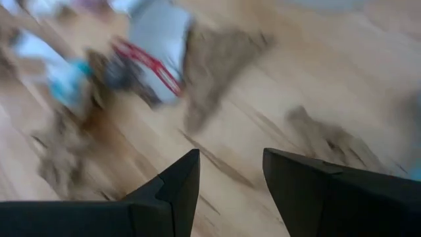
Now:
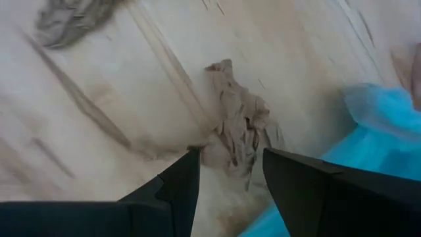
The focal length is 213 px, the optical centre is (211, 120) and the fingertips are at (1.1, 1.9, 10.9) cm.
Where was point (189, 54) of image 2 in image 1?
[273, 112]
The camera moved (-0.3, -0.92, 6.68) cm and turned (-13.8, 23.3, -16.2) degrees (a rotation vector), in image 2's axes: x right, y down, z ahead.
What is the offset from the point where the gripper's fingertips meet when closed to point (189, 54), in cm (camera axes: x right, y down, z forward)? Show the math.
Match in image 1: (273, 112)
Lens distortion: small, but the point shifts too little to triangulate reliably
Estimated depth ≈ 14.3 cm
Right of the camera = (x - centre x) · depth / focal length = (189 - 211) · 14.3 / 213 = -1.5 cm
Down from the camera = (y - centre y) · depth / focal length = (54 - 120) · 14.3 / 213 = -4.4 cm
Offset = (right, down, depth) - fingertips = (-1.5, -4.4, 14.3) - (1.1, 1.9, 10.9) = (-2.6, -6.3, 3.4) cm
If I closed now, would that point be between the fingertips? no
